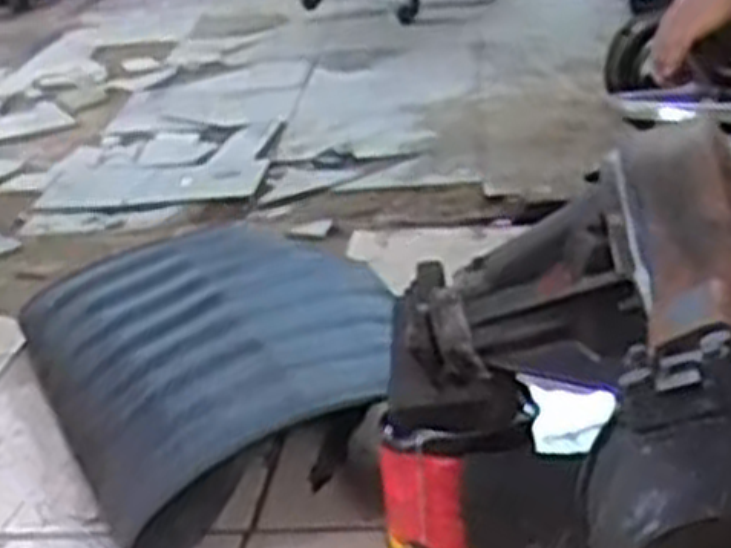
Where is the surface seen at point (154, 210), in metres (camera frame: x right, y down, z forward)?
(-0.350, -0.106, 2.072)

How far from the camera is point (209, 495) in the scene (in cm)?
127.6

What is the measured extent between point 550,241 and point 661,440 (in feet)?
1.239

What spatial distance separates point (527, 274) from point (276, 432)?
1.214 feet

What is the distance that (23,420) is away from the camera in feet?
4.956

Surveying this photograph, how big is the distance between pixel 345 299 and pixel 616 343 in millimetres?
468

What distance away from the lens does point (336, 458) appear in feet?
4.394

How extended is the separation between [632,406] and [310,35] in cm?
228.2

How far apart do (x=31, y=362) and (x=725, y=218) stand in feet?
3.326

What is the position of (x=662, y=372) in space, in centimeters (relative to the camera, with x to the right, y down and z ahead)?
(16.1, 5.4, 65.4)

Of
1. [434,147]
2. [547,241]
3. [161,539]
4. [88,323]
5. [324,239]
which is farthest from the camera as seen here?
[434,147]

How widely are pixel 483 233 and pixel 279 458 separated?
67.6 cm

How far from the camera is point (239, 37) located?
2828 millimetres

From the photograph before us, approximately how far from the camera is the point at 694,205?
884mm

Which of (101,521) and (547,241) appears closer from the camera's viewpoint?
(547,241)

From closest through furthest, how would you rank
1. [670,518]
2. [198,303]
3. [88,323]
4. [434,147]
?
[670,518] → [198,303] → [88,323] → [434,147]

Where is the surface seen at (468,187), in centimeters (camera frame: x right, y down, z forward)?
(16.9, -14.3, 200.8)

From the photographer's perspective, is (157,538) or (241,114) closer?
(157,538)

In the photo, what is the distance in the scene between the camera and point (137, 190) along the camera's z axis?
2165mm

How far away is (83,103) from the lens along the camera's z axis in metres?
2.585

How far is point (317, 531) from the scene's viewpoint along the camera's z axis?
50.27 inches

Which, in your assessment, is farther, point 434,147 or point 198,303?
point 434,147

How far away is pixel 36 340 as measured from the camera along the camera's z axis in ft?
5.368
